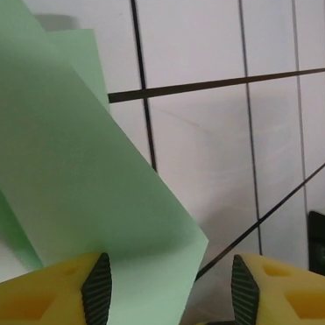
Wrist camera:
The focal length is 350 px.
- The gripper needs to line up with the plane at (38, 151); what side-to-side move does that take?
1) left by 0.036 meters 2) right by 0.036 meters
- 1) left by 0.036 meters
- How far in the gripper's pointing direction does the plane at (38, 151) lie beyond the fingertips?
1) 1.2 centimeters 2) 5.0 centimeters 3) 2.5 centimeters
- 1) 1.2 centimeters
